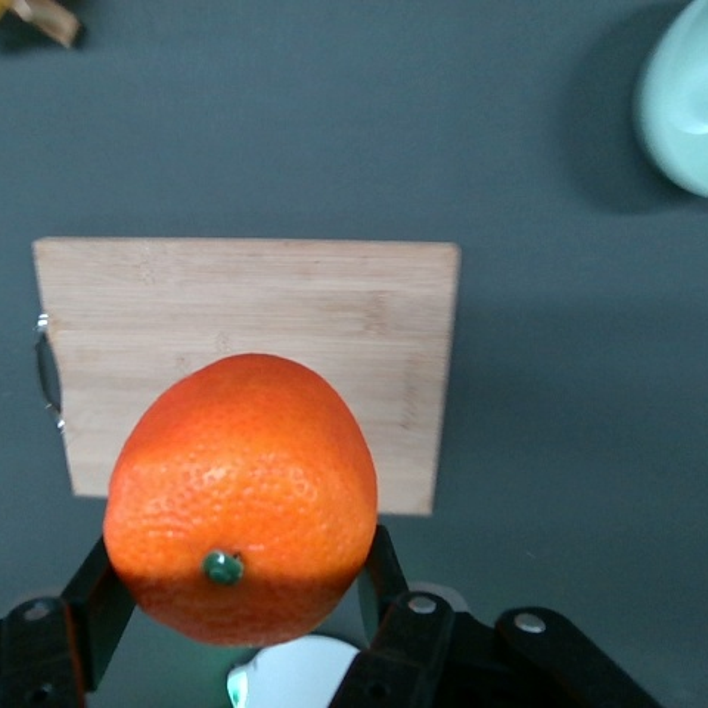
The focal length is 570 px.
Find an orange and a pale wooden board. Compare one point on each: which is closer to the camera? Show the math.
Orange: at (241, 512), depth ~ 11.7 cm
Pale wooden board: at (142, 310), depth ~ 46.1 cm
Compare the depths: 11.7 < 46.1
Closer to the camera: orange
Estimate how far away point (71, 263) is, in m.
0.45
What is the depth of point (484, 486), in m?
0.50
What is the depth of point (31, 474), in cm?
54.5
